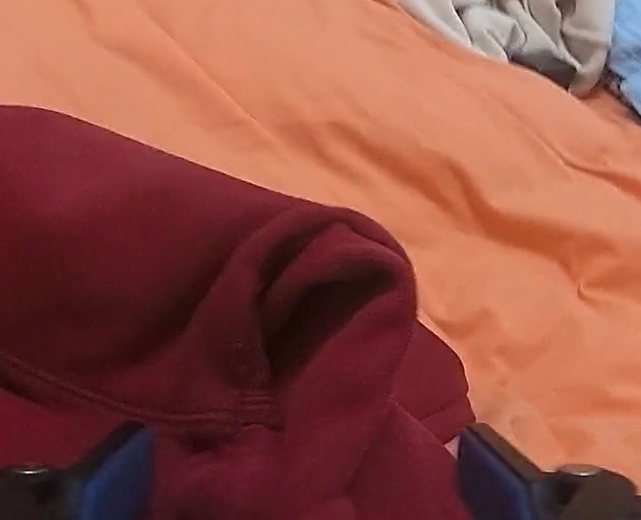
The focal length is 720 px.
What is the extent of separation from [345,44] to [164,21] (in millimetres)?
139

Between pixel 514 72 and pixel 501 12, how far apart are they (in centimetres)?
15.4

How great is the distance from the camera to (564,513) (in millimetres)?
88

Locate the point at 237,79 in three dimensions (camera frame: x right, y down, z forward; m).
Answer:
(-0.057, -0.124, 0.481)

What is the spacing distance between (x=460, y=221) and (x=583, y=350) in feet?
0.414

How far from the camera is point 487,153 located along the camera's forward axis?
0.480 meters

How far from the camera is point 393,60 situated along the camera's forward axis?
1.706 feet

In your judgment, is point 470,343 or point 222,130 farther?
point 222,130

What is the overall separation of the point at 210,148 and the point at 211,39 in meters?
0.116

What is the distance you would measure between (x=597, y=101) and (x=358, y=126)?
36.4cm

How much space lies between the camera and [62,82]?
444 mm

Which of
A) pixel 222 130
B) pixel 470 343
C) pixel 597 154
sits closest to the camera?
pixel 470 343

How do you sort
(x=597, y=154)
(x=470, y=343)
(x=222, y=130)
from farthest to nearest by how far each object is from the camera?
(x=597, y=154) → (x=222, y=130) → (x=470, y=343)

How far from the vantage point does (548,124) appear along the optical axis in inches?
21.16

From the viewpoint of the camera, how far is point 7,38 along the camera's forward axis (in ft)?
1.550

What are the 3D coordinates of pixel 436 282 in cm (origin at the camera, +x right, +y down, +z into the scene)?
(6.7, 1.3, 41.2)

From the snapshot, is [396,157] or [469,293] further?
[396,157]

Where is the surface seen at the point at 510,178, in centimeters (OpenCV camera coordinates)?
(13.0, -5.6, 47.9)

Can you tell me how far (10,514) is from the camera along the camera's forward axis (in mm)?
85

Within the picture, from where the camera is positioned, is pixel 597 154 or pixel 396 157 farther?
pixel 597 154

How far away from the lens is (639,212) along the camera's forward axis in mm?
496

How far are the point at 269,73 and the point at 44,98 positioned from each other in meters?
0.155

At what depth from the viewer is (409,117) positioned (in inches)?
18.72
